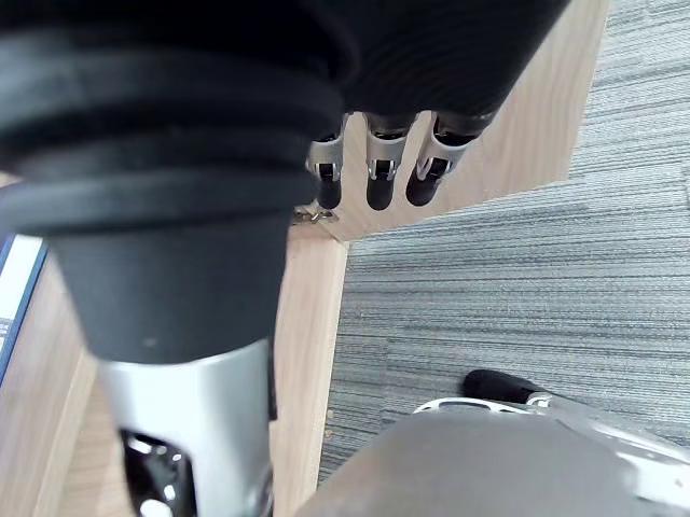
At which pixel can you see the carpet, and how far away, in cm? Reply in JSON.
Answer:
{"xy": [518, 291], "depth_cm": 59.5}

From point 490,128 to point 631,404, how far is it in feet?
1.50

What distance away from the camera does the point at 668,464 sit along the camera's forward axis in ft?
0.72

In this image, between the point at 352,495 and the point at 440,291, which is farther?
the point at 440,291

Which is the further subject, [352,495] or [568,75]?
[568,75]

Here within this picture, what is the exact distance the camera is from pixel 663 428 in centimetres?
45.5

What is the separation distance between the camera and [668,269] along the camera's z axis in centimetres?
50.8

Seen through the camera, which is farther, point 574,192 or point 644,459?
point 574,192

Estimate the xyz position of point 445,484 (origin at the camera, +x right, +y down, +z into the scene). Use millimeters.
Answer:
(31, 59, 91)

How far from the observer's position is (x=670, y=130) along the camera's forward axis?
56.9cm

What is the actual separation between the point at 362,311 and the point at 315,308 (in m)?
0.10

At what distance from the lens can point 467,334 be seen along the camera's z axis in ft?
2.00

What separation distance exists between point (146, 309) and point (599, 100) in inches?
34.70

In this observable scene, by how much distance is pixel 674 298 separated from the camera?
0.49 metres

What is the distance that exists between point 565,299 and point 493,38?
0.62 metres

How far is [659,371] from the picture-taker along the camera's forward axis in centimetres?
47.5

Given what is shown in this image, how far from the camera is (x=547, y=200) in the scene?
0.62 m

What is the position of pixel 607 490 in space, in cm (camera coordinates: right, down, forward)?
(8.1, 6.6, 9.5)
